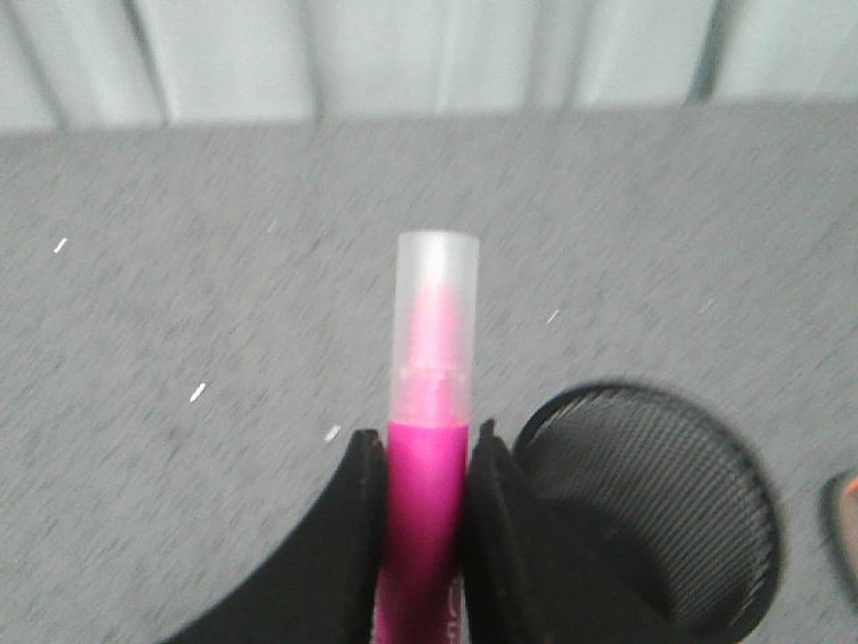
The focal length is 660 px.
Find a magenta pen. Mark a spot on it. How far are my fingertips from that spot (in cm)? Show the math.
Where the fingertips would meet: pixel (427, 483), depth ≈ 11.6 cm
Magenta pen: pixel (418, 597), depth ≈ 9.6 cm
Forward = object depth − fingertip depth = 9.6 − 11.6 = -2.0 cm
Right of the fingertips ≈ -0.1 cm
Down from the fingertips ≈ 1.1 cm
Straight-line distance = √(forward² + right² + down²) = √((-2.0)² + (-0.1)² + 1.1²) = 2.3 cm
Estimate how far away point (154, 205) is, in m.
0.423
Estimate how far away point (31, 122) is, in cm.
45.8
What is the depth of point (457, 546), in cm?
10.2
